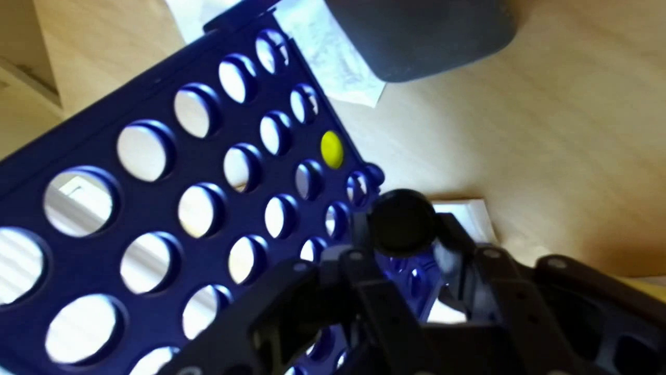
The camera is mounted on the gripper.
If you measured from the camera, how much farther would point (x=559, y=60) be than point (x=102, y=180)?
7.3 cm
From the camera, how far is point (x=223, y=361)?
8.4 cm
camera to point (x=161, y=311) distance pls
15.5 cm
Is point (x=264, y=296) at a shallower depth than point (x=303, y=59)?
yes
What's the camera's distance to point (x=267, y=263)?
20.7 cm
